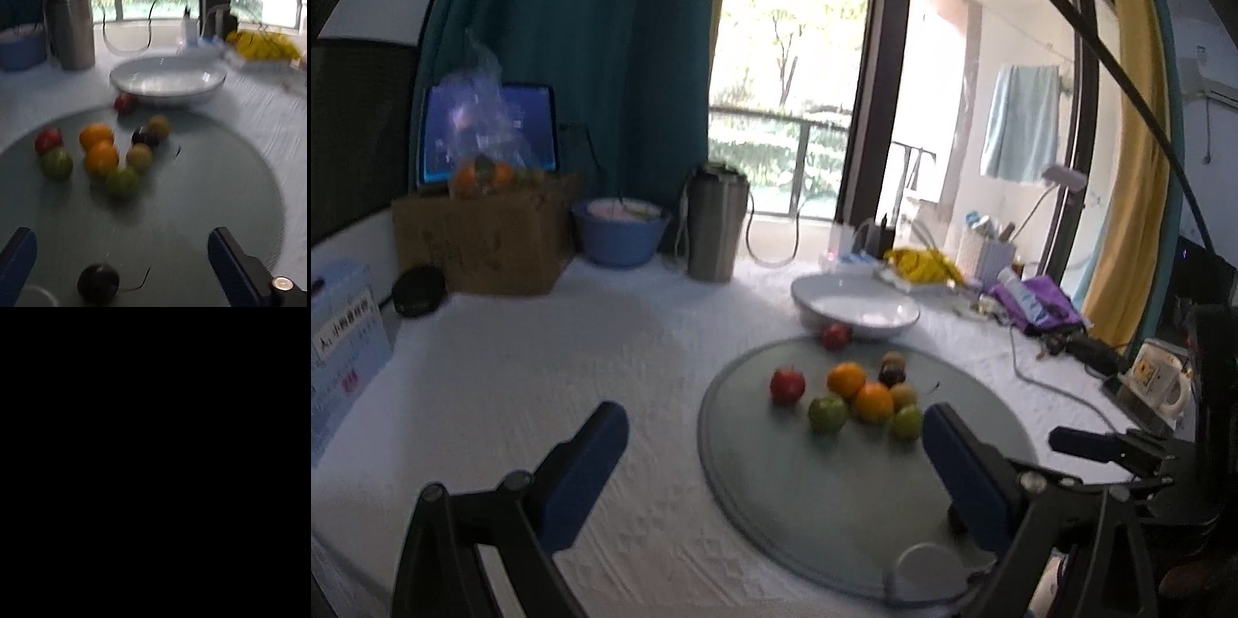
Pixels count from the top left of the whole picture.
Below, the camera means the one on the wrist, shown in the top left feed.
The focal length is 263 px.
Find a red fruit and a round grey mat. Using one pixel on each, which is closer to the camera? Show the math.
Red fruit: at (49, 140), depth ≈ 27.8 cm
Round grey mat: at (210, 221), depth ≈ 20.4 cm
Depths: 20.4 < 27.8
Closer to the camera: round grey mat
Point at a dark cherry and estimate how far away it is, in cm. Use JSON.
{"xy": [99, 282], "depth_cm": 14.9}
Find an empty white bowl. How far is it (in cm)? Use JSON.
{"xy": [168, 80], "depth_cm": 40.8}
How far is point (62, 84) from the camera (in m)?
0.456
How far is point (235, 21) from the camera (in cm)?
45.6
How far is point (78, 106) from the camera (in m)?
0.384
